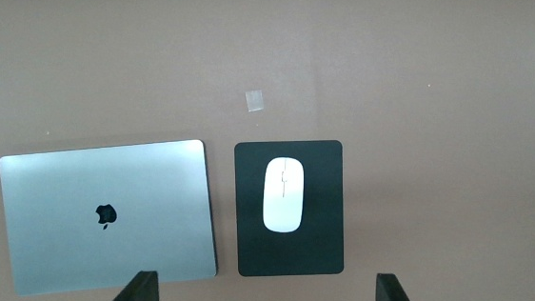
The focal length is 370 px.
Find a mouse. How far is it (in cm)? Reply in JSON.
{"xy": [283, 190], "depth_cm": 54.1}
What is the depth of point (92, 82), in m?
0.548
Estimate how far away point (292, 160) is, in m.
0.555
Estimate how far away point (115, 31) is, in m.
0.545
